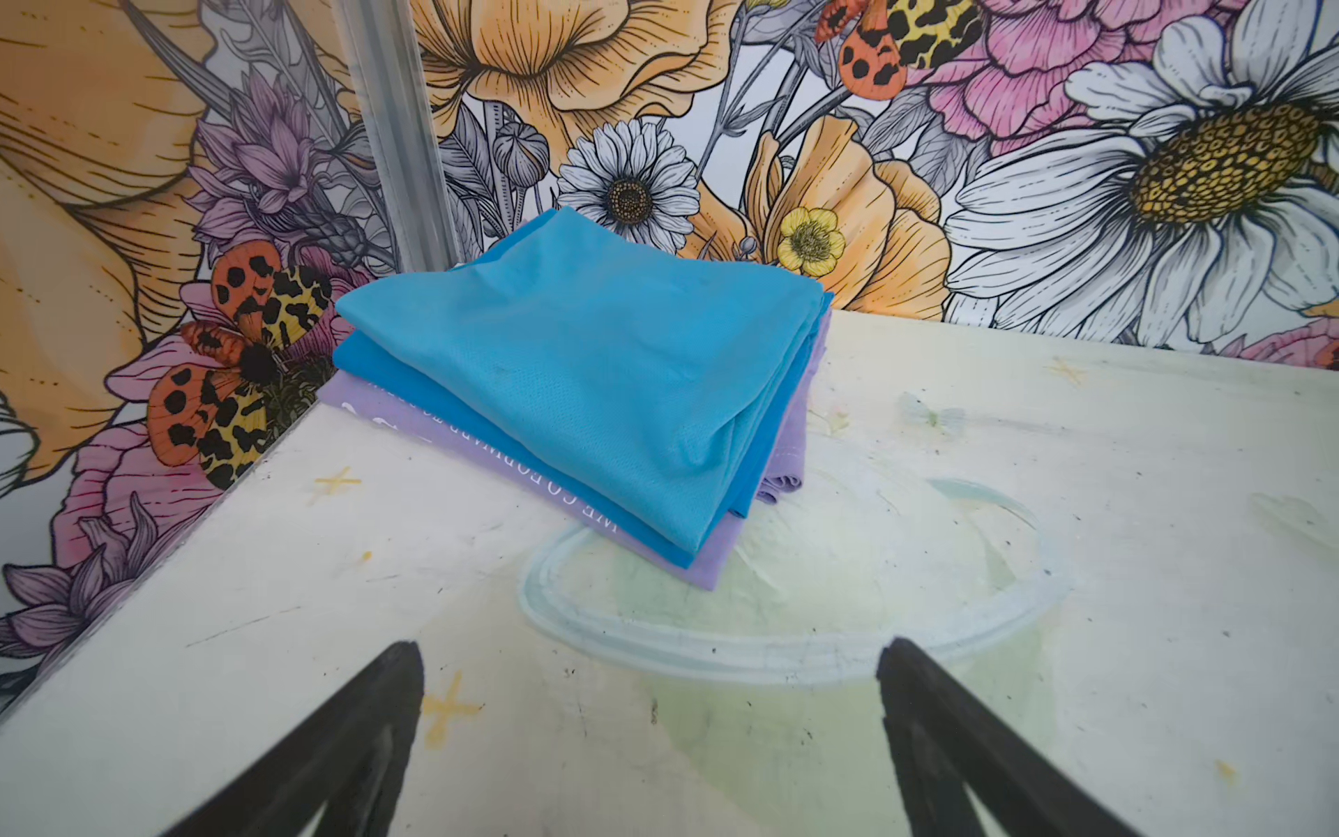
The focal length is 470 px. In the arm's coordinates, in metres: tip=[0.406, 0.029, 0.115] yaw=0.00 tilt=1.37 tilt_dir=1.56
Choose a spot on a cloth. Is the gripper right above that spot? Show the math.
Cloth: at (625, 353)
Spot straight below the gripper: (633, 821)
Offset right in the image ≈ -0.009 m
Offset up in the image ≈ 0.160 m
Image right, in the arm's axes = (cos(yaw), sin(yaw)) = (cos(0.00), sin(0.00)) = (1.000, 0.000)
Image up, in the arm's axes = (-sin(yaw), cos(yaw)) = (0.000, 1.000)
Move = offset right × image right + offset up × image up = -0.009 × (1.000, 0.000) + 0.160 × (0.000, 1.000) = (-0.009, 0.160) m
New position = tip + move = (0.406, 0.029) + (-0.009, 0.160) = (0.397, 0.189) m
Distance to move = √((-0.009)² + 0.160²) = 0.160 m
Lined up (within 0.02 m)? 0.160 ≥ 0.02, so no
